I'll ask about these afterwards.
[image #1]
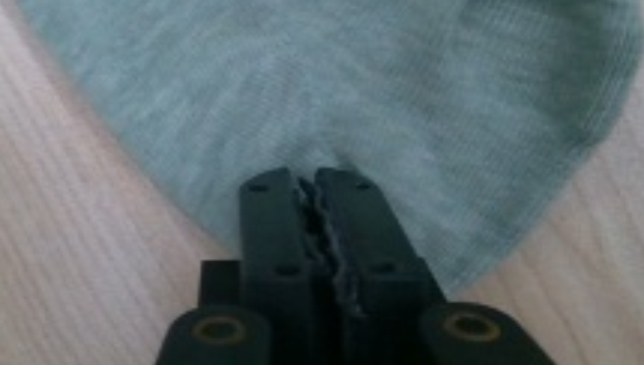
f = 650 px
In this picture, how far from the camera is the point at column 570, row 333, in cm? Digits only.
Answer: 11.7
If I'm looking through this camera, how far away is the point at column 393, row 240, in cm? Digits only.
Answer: 7.5
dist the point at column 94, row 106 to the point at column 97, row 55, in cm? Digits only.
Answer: 0.9
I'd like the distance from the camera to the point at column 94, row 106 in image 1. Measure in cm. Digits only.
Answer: 11.0
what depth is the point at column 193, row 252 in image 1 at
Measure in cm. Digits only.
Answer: 11.3
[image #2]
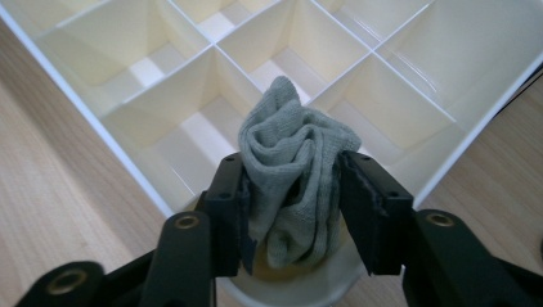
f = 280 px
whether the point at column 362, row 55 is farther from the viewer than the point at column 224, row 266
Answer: yes
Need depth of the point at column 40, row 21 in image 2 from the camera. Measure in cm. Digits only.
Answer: 18.3
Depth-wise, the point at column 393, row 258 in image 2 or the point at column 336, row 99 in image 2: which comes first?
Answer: point at column 393, row 258 in image 2
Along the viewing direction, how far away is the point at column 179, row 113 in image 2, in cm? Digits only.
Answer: 16.9
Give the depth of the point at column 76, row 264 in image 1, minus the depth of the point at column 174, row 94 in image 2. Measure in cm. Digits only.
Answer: -3.9
